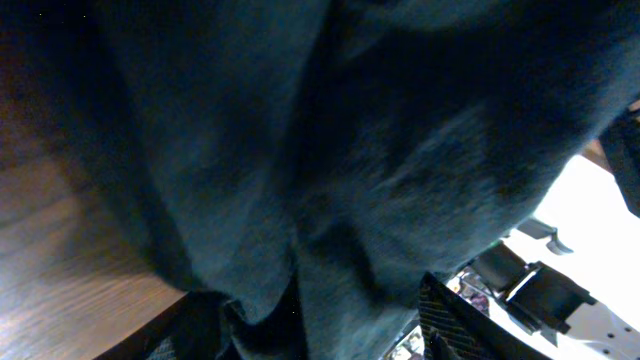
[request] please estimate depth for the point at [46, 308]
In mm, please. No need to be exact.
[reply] 63
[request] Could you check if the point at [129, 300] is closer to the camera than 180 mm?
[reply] yes
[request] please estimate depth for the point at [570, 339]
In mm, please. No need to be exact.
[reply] 379
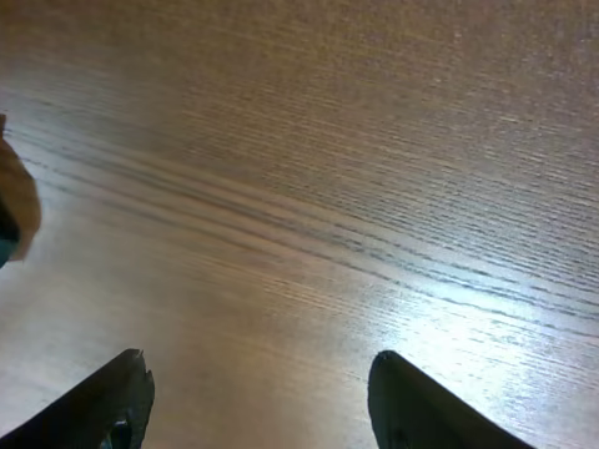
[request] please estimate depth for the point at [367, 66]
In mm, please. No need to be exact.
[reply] 179
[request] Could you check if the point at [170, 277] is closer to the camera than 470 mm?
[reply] yes
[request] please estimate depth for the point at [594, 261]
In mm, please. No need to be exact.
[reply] 204
